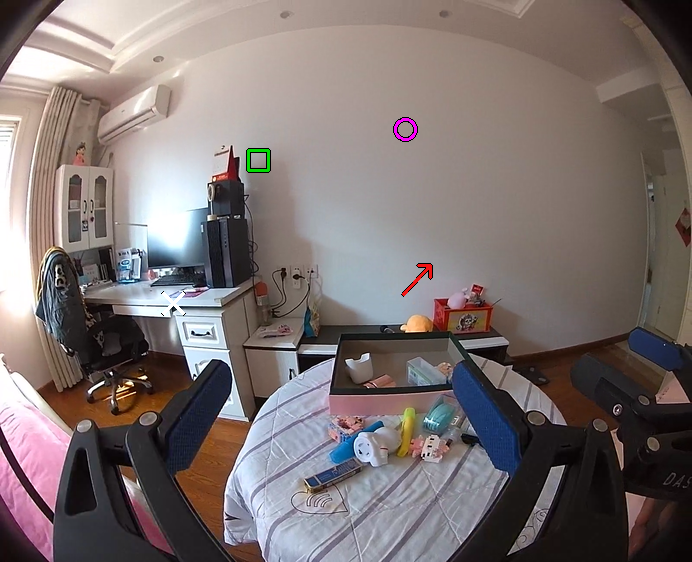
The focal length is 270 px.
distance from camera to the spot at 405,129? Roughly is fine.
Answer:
about 1.4 m
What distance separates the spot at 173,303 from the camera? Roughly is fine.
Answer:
about 1.2 m
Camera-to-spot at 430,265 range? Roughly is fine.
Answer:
about 1.6 m
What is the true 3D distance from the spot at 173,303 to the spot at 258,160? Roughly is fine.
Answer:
about 1.0 m
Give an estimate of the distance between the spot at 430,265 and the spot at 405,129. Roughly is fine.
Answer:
about 0.9 m
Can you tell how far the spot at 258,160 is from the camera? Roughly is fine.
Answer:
about 1.5 m
